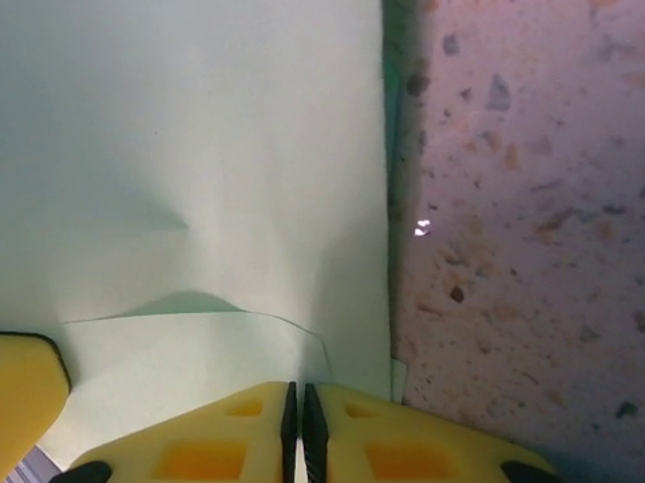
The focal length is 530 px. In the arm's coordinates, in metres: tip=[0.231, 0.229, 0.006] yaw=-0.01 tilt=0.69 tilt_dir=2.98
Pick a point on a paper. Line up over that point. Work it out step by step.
Paper: pixel (126, 119)
Going straight down, the gripper lands at: (304, 407)
Error right in the picture ≈ -0.029 m
Error up in the picture ≈ 0.050 m
Picture right, in the arm's axes = (cos(yaw), sin(yaw)) = (cos(-0.01), sin(-0.01)) = (1.000, -0.010)
Picture up, in the arm's axes = (-sin(yaw), cos(yaw)) = (0.010, 1.000)
Move = error right * picture right + error up * picture up = -0.029 * (1.000, -0.010) + 0.050 * (0.010, 1.000) = (-0.029, 0.050) m
Goal = tip + move = (0.231, 0.229) + (-0.029, 0.050) = (0.202, 0.279) m
Length of the move = sqrt((-0.029)^2 + 0.050^2) = 0.058 m
Lined up already (within 0.02 m)? 0.058 >= 0.02, so no
